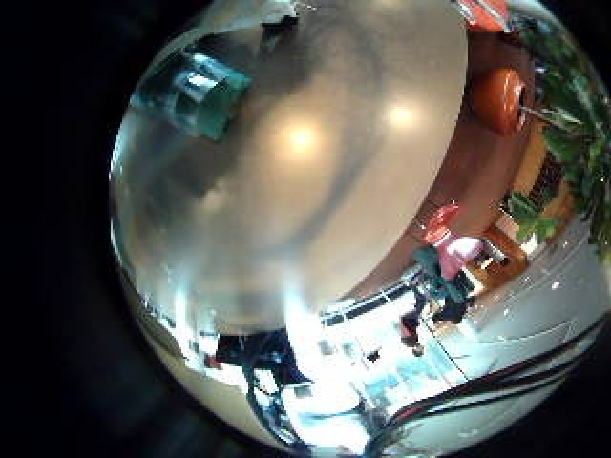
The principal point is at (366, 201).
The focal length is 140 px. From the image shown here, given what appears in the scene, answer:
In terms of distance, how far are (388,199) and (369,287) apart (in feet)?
9.021

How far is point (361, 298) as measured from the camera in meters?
2.676

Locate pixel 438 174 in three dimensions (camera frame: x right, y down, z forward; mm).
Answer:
(744, -281, 1381)

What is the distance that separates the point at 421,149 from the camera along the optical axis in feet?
0.378

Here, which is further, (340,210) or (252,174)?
(340,210)

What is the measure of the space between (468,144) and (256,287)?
1.937 meters

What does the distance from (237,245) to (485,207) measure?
14.398 ft

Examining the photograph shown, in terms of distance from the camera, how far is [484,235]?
5.361 metres

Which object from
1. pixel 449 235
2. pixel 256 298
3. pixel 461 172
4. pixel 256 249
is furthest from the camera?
pixel 461 172

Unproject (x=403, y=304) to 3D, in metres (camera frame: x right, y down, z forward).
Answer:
(0.852, 2.353, 2.784)

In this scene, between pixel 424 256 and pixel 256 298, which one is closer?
pixel 256 298

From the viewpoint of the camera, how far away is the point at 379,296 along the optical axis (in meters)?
2.877

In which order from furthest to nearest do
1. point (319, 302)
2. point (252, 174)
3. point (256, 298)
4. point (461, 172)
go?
point (461, 172)
point (319, 302)
point (256, 298)
point (252, 174)

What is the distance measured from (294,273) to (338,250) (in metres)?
0.054

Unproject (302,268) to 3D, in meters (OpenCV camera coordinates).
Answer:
(-0.065, 0.068, 0.130)

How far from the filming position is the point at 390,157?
0.106 meters

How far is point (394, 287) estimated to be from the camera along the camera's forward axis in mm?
3044

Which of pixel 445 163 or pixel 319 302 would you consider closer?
pixel 319 302

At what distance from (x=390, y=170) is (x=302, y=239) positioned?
0.092 meters

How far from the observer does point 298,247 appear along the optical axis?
11.3 cm

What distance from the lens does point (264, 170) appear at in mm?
70

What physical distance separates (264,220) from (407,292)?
3.708 meters

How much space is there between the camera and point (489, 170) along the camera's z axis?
6.672ft
